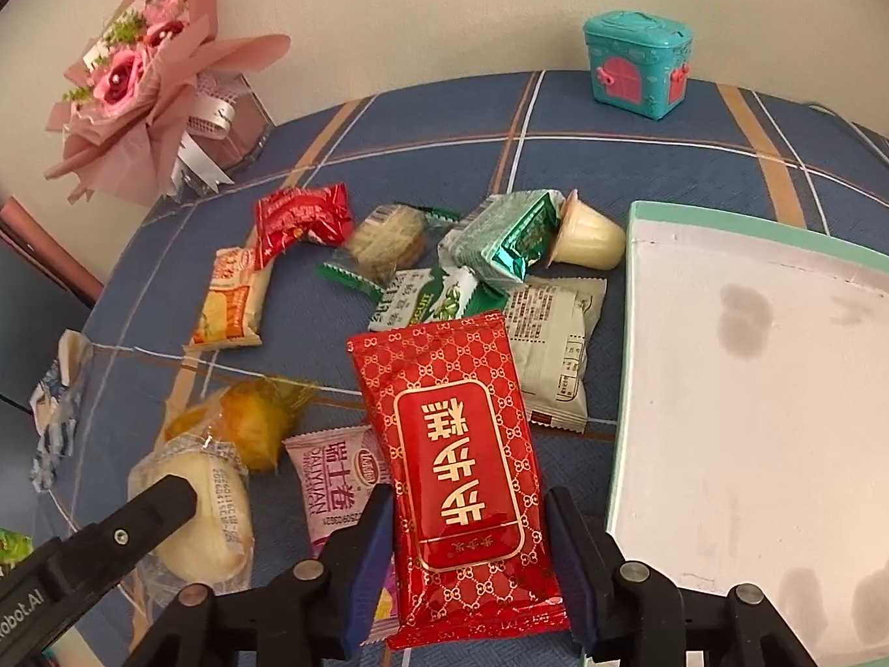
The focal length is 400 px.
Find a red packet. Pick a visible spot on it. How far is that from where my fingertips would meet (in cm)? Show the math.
Where the fingertips would meet: pixel (469, 499), depth ≈ 12.9 cm
Red packet: pixel (438, 385), depth ≈ 13.3 cm
Ahead = object depth − fingertip depth = 13.3 − 12.9 = 0.4 cm
Right of the fingertips ≈ -1.0 cm
Down from the fingertips ≈ -3.8 cm
Total distance = √(ahead² + right² + down²) = √(0.4² + (-1.0)² + (-3.8)²) = 3.9 cm
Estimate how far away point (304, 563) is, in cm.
7.7
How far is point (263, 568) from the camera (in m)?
0.19
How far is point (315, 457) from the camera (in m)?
0.17
